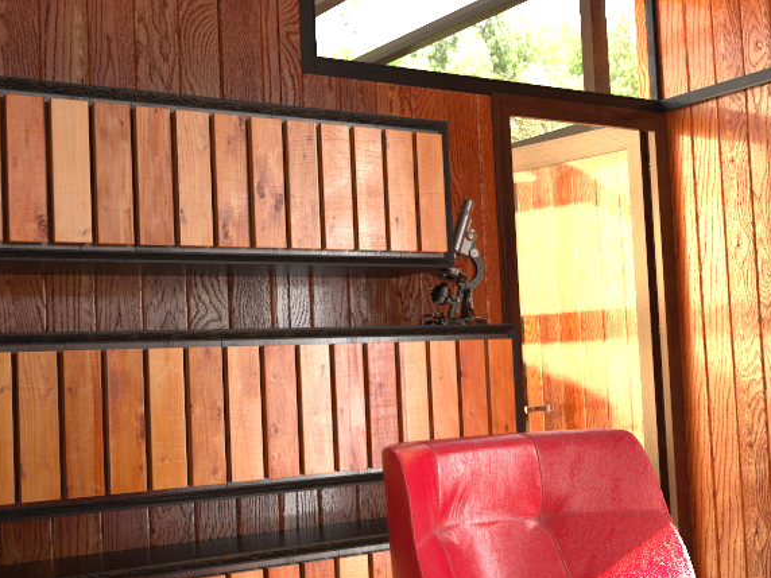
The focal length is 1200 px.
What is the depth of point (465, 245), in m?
3.199
